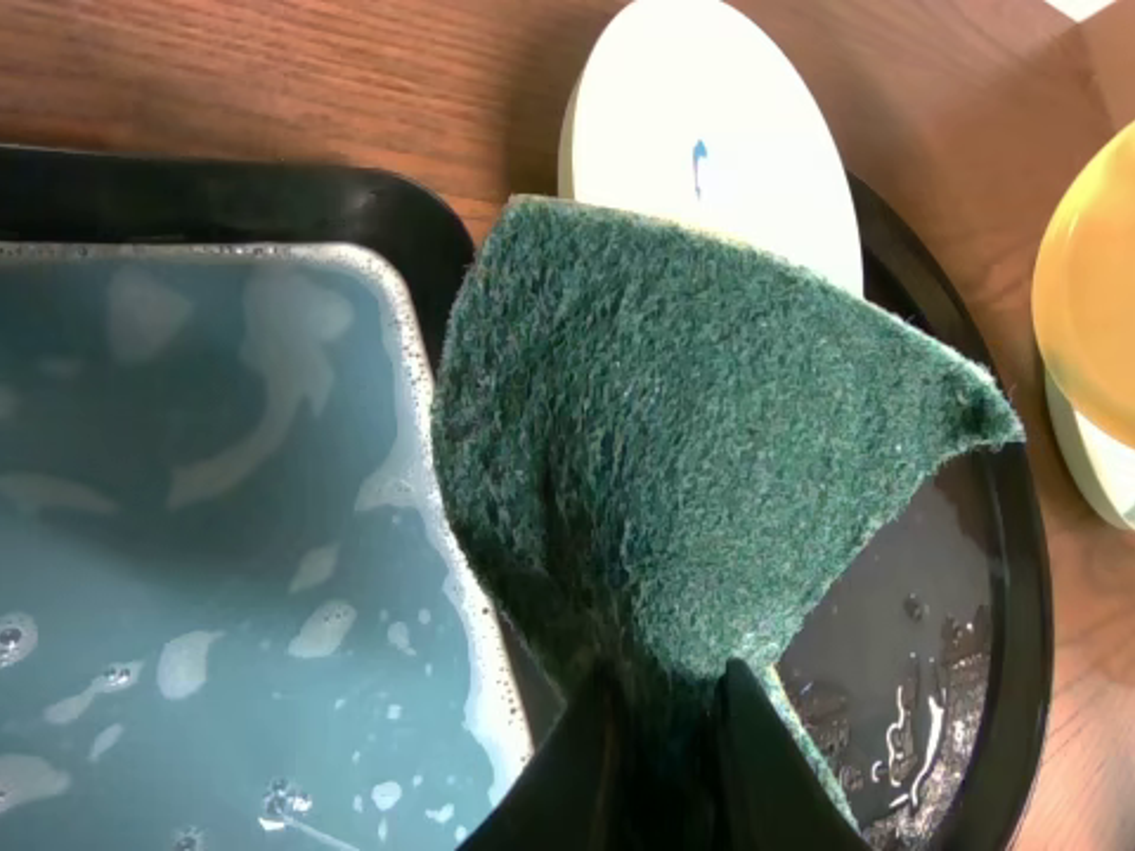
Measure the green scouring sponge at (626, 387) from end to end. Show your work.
True size ≈ 5.7 cm
Edges: (483, 246), (829, 586)
Apparent size = √((829 - 483)² + (586 - 246)²) = 485 px
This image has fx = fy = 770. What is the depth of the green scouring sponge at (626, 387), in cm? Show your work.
Distance from the camera = focal length · true size / apparent size = 770 · 5.7 / 485 = 9.0 cm
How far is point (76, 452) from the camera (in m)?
0.177
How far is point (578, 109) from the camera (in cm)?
26.3
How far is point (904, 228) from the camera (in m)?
0.455
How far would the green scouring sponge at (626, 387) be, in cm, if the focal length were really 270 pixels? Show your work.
Distance from the camera = focal length · true size / apparent size = 270 · 5.7 / 485 = 3.2 cm
